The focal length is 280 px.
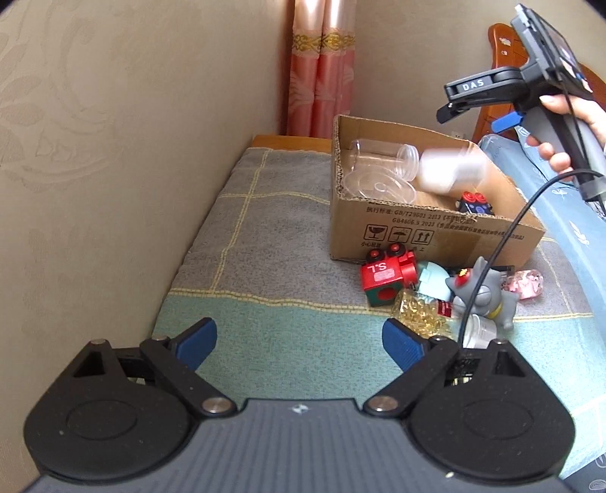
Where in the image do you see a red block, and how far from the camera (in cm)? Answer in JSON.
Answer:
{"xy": [386, 275], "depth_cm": 23.4}

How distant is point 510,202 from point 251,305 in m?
0.35

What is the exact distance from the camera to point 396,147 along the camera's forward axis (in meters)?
0.35

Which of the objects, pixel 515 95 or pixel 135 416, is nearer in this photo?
pixel 135 416

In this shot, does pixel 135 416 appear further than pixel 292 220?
No

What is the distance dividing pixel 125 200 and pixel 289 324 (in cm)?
16.3

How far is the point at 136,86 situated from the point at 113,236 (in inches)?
4.29

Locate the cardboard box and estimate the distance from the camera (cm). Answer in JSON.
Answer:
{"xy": [435, 239], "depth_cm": 25.1}

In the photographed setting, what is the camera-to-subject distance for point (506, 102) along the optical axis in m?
0.19

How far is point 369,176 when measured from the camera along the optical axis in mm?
368

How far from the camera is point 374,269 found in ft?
0.80

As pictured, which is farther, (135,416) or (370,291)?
(370,291)

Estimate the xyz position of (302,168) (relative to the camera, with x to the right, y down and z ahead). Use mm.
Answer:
(4, -125, 399)

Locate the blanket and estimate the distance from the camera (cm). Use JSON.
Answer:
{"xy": [265, 212], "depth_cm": 32.8}

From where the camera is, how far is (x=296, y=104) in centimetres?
69.1

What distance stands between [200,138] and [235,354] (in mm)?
227

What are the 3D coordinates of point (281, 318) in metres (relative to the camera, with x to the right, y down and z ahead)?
(-0.015, 0.054, 0.237)

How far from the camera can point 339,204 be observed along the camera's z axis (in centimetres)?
23.3

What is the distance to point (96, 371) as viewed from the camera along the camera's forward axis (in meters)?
0.07

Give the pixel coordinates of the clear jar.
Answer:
[382, 157]

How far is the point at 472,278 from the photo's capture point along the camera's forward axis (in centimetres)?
21.0
